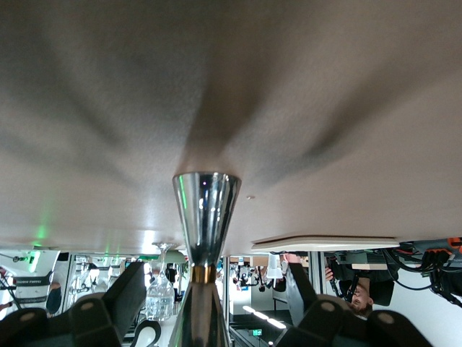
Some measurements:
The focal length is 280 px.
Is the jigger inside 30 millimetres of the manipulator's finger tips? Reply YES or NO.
NO
